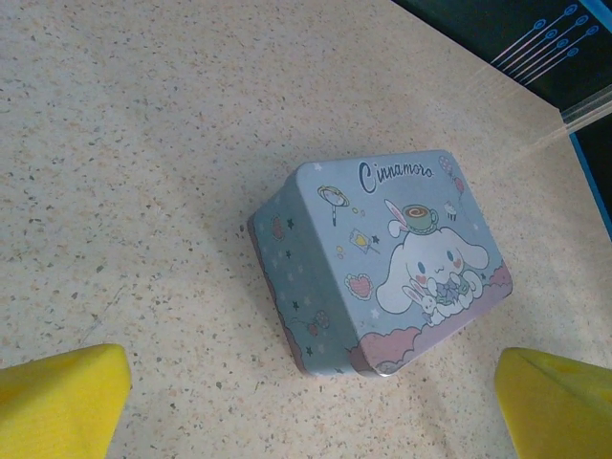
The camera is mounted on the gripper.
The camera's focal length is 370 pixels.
The TCP must translate sideways to align with the box @ <379, 255>, by 4 cm right.
The approach depth from the fingertips to the box @ <379, 255> is about 13 cm.
